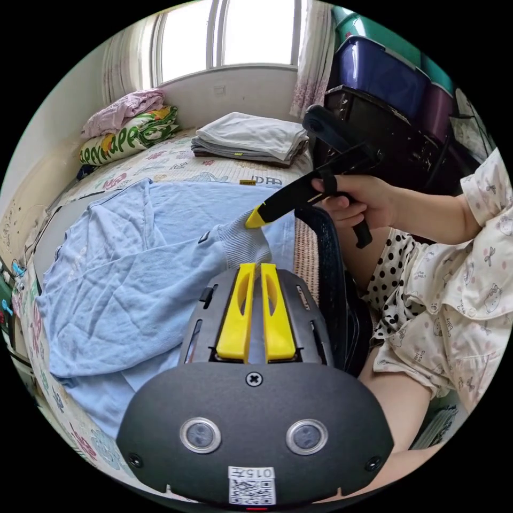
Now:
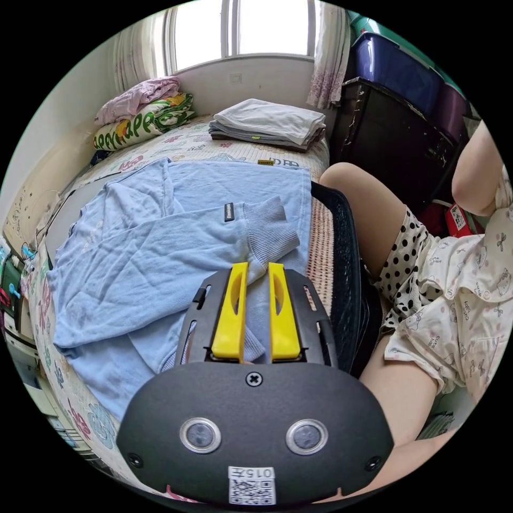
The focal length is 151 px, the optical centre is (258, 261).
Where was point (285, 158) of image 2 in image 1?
[267, 175]
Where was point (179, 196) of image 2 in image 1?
[160, 224]
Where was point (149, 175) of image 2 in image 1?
[130, 198]
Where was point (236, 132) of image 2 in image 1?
[219, 149]
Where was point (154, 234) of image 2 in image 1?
[135, 270]
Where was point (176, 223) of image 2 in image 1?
[157, 257]
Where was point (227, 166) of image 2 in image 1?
[209, 189]
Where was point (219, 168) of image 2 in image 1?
[200, 190]
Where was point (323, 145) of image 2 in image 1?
[306, 158]
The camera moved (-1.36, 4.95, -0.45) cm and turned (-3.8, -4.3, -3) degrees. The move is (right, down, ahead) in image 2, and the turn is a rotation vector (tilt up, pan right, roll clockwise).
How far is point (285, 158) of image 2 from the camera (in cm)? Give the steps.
In image 1: (267, 175)
Lens distortion: too large to triangulate
Depth by eye ≈ 60.6 cm
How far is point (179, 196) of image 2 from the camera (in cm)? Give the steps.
In image 1: (160, 224)
Lens distortion: too large to triangulate
Depth by eye ≈ 41.8 cm
